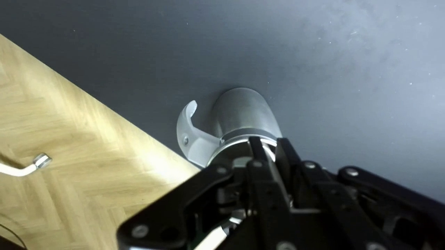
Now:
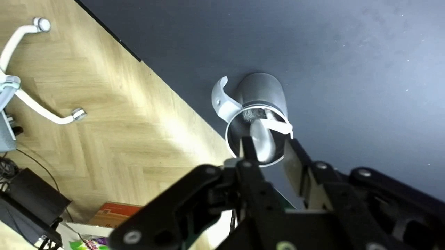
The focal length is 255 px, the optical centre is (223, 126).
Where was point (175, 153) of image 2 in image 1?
[157, 186]
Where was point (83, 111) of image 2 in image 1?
[47, 156]
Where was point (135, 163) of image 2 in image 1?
[114, 204]
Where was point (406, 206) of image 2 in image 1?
on the gripper
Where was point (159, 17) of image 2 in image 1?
[101, 39]
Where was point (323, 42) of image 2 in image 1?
[305, 42]
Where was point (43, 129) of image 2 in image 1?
[3, 184]
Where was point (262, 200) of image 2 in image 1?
on the gripper
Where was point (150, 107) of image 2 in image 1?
[122, 140]
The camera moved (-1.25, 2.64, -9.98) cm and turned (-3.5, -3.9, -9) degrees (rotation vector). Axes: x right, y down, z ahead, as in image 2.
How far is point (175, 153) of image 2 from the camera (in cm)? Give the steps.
Same point in image 1: (157, 186)
Lens distortion: small
Without the rotation = (157, 186) rotated by (3.5, 3.9, 9) degrees = (169, 160)
Shift in y = 160 - 153 = 7 px, too small to triangulate
Estimated depth ≈ 147.1 cm
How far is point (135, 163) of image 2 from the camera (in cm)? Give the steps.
Same point in image 1: (114, 204)
Lens distortion: small
Without the rotation = (114, 204) rotated by (3.5, 3.9, 9) degrees = (126, 170)
Shift in x = 126 - 135 = -9 px, too small to triangulate
Estimated depth ≈ 153.3 cm
